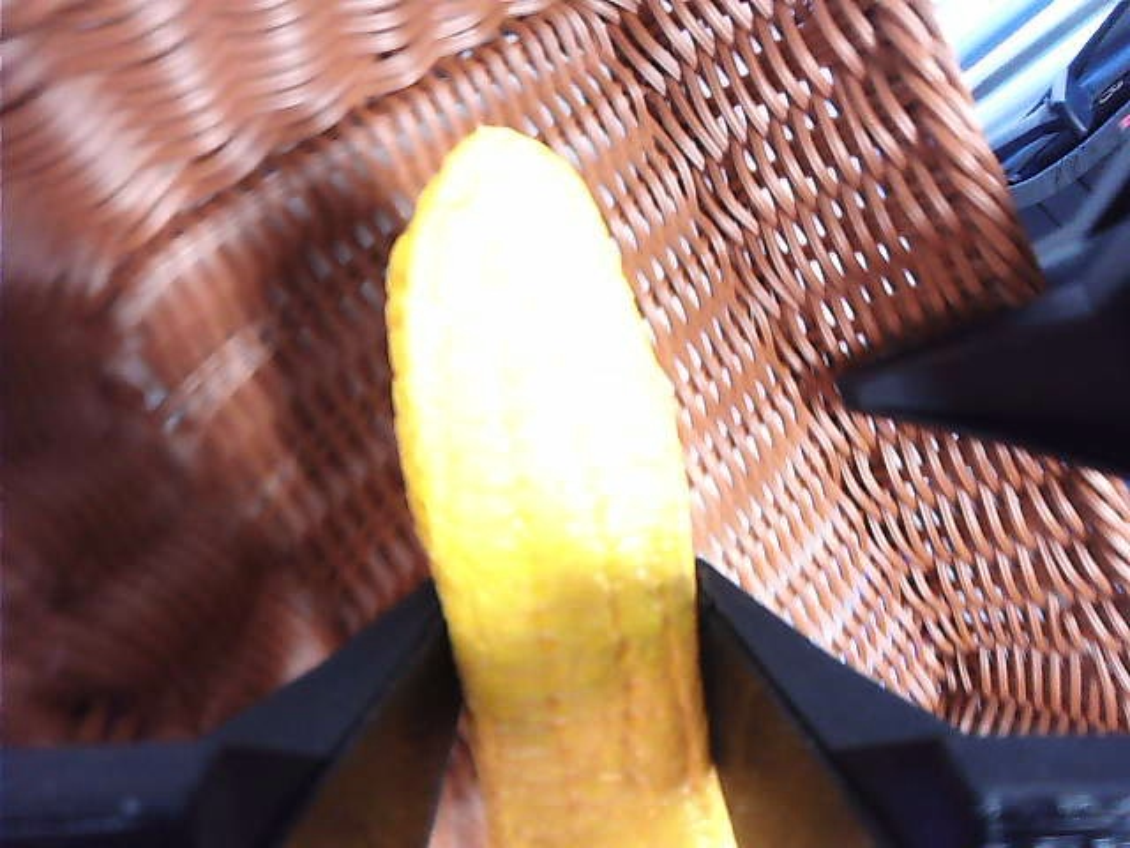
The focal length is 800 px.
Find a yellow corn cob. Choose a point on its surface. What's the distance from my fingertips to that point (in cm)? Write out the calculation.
Where the fingertips would meet: pixel (577, 587), depth ~ 13.3 cm
Yellow corn cob: pixel (539, 477), depth ~ 10.7 cm
Forward = object depth - fingertip depth = 10.7 - 13.3 = -2.6 cm
Right of the fingertips ~ -0.5 cm
Down from the fingertips ~ -2.0 cm
Distance = sqrt(forward**2 + right**2 + down**2) = sqrt((-2.6)**2 + (-0.5)**2 + (-2.0)**2) = 3.3 cm
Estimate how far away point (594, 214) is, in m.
0.116
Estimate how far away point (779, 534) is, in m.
0.212
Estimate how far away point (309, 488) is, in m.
0.173
